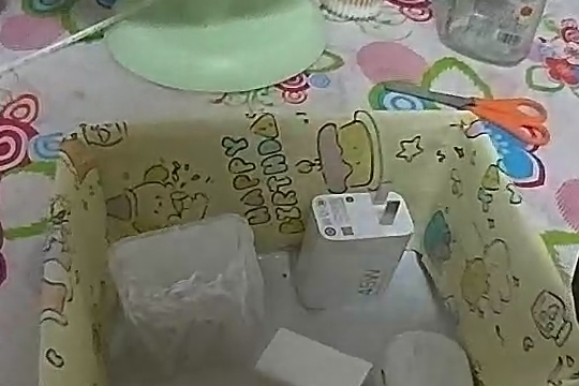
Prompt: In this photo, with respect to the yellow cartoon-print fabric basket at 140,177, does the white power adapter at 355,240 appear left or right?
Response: Right

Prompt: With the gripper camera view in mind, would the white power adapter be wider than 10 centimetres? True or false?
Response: False

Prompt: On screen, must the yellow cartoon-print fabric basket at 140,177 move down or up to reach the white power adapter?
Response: Down

